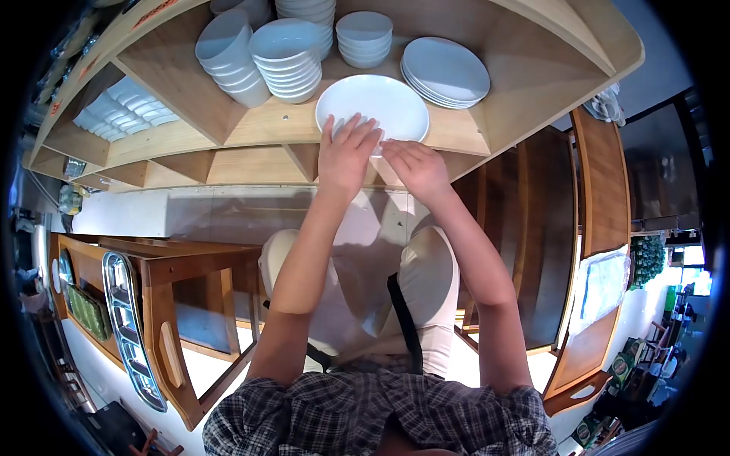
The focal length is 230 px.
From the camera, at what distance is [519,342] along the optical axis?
0.25 meters

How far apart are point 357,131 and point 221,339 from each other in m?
0.49

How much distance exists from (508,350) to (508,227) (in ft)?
1.66

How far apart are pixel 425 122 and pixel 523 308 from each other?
464 millimetres

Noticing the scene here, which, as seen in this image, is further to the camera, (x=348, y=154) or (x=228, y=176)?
(x=228, y=176)

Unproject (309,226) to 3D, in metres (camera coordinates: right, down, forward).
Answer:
(-0.083, 0.010, 0.346)

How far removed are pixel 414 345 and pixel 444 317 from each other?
0.12 meters

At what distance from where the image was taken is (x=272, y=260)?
40.2cm

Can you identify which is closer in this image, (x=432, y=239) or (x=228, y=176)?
(x=432, y=239)

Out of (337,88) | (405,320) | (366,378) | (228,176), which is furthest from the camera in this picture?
(228,176)

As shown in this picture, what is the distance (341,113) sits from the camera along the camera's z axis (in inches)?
15.12

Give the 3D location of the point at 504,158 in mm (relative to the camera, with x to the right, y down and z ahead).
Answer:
(480, -208, 673)

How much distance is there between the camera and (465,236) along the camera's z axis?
338mm

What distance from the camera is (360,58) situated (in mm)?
388

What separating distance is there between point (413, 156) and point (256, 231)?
704mm

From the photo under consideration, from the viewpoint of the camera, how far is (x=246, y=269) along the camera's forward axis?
481 millimetres

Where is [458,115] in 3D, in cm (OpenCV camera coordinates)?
(20.7, -23.0, 44.5)

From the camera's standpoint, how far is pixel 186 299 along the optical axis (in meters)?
0.39

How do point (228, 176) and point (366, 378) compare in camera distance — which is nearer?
point (366, 378)

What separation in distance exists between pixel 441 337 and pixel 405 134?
1.529 ft

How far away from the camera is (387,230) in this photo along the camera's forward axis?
0.85 meters

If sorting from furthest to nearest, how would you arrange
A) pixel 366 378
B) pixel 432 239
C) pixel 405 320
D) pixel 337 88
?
pixel 432 239 > pixel 405 320 > pixel 337 88 > pixel 366 378

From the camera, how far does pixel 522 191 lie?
43.8 centimetres
